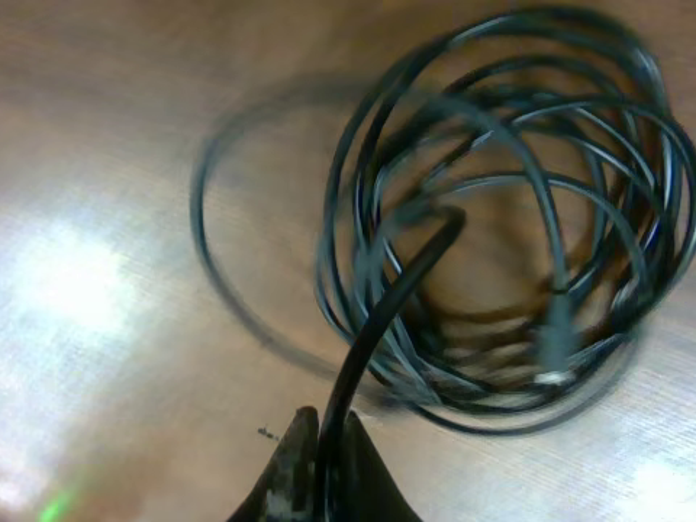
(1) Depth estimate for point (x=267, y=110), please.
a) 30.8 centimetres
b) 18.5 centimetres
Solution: b
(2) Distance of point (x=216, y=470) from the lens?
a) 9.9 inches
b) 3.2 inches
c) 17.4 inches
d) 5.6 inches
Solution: a
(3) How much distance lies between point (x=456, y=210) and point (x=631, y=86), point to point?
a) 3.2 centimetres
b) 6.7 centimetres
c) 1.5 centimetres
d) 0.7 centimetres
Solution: b
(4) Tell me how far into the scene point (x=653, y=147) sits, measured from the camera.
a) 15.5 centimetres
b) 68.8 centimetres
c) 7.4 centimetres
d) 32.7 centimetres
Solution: a
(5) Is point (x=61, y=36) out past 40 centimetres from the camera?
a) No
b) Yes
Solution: a
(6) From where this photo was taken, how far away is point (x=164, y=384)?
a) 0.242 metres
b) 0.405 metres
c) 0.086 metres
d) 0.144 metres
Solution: a
